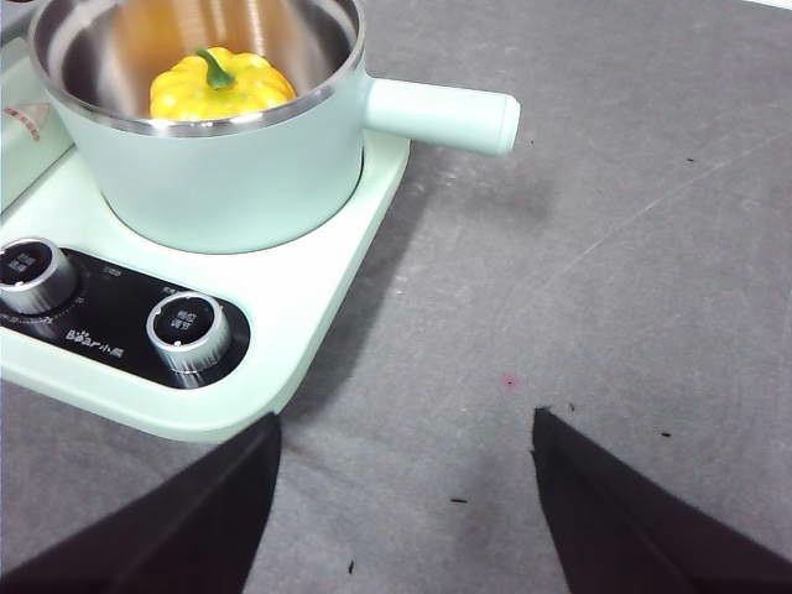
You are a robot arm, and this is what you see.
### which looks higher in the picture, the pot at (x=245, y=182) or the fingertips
The pot at (x=245, y=182).

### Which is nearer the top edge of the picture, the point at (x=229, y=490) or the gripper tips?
The gripper tips.

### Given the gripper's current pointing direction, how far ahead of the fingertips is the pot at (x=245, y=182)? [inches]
6.3 in.

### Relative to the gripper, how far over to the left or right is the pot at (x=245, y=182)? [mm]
76 mm left.

